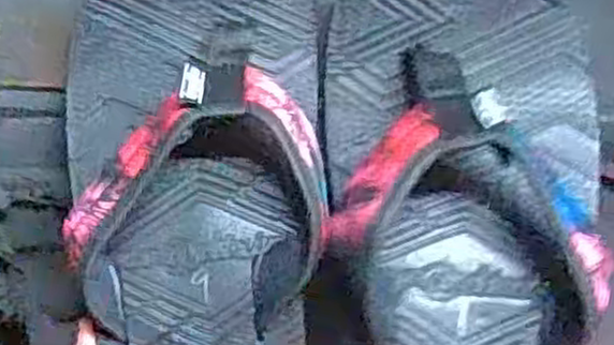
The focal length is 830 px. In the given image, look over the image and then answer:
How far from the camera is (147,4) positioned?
361mm

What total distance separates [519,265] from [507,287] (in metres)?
0.010

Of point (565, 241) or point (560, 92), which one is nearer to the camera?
point (565, 241)

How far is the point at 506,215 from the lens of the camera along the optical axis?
34.0cm

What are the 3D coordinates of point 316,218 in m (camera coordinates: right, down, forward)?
(0.003, 0.018, 0.318)

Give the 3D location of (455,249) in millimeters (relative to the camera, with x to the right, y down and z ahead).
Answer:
(58, 31, 338)

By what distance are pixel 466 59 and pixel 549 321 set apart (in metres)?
0.111

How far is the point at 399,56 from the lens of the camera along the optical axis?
0.359 metres

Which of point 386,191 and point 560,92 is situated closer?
point 386,191

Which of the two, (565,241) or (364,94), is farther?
(364,94)

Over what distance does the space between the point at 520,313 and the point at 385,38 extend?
4.92 inches

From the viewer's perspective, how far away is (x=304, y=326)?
33.8cm

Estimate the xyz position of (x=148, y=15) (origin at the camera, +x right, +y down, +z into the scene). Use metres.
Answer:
(-0.069, -0.068, 0.362)

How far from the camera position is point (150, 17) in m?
0.362

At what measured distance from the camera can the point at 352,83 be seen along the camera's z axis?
14.22 inches

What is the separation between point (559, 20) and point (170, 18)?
162 mm

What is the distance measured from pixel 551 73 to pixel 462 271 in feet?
0.301

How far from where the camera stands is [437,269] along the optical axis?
33.6 centimetres

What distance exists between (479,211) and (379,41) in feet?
0.271

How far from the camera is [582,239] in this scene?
1.025 feet

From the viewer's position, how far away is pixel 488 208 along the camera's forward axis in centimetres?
34.1
